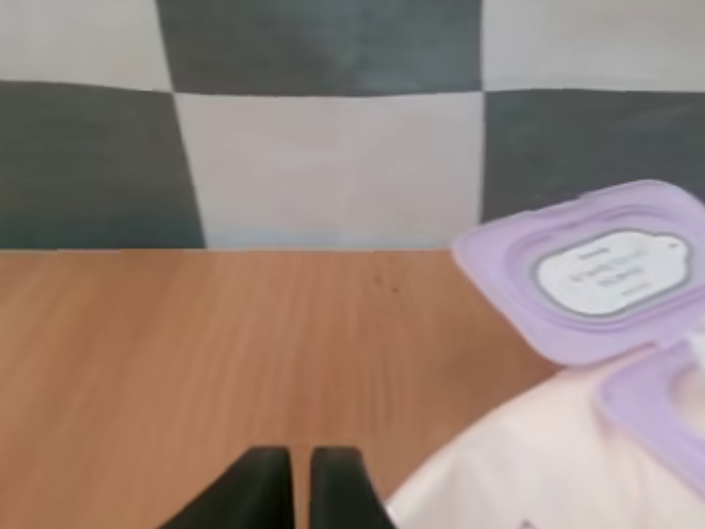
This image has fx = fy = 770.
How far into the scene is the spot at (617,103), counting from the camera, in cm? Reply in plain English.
From the viewpoint of this photo, the spot at (617,103) is 37.7 cm away.
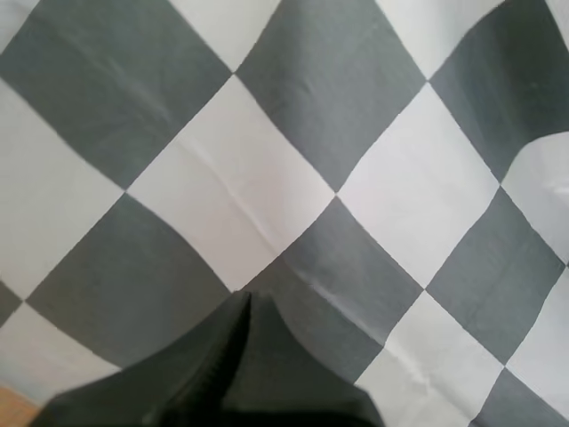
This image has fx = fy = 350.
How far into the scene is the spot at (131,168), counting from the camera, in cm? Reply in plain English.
From the viewpoint of this photo, the spot at (131,168) is 32.6 cm away.
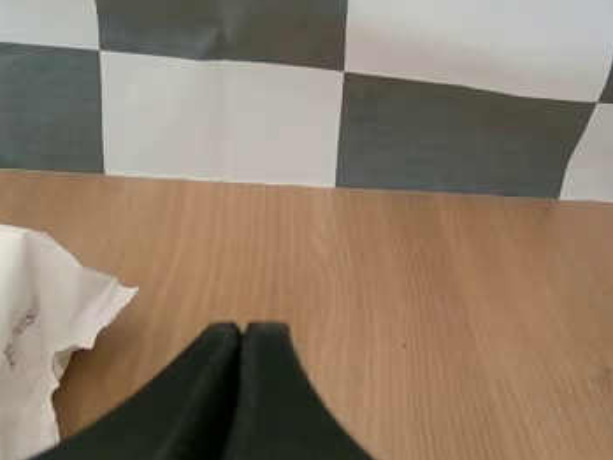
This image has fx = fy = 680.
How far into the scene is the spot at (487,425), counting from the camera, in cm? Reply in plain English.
From the viewpoint of this photo, the spot at (487,425) is 30.6 cm away.
